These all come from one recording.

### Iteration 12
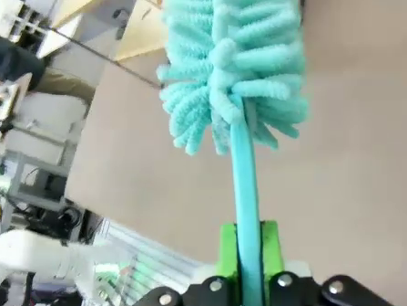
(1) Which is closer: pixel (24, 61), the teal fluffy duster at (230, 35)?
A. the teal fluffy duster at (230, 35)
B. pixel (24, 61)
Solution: A. the teal fluffy duster at (230, 35)

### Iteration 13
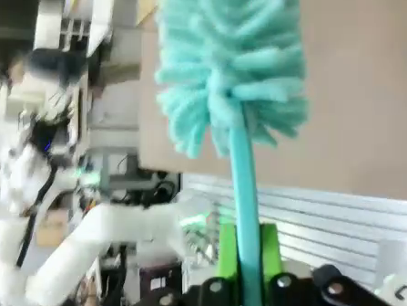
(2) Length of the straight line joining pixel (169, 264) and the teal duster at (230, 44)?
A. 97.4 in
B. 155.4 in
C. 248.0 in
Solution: A. 97.4 in
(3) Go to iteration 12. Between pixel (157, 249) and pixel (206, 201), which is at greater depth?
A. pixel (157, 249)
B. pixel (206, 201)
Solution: A. pixel (157, 249)
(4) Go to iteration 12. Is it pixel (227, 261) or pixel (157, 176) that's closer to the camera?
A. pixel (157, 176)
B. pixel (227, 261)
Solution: B. pixel (227, 261)
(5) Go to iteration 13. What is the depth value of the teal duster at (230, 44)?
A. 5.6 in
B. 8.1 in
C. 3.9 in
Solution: A. 5.6 in
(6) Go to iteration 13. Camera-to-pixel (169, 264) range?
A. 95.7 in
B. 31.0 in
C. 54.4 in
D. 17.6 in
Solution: A. 95.7 in
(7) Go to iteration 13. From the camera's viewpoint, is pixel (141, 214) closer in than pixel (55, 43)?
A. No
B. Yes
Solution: B. Yes
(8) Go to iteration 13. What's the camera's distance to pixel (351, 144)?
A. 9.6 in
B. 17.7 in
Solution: B. 17.7 in
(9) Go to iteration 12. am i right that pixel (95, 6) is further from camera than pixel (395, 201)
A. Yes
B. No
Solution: A. Yes
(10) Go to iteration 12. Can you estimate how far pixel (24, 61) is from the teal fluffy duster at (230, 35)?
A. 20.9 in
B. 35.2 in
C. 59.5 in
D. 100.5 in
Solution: D. 100.5 in
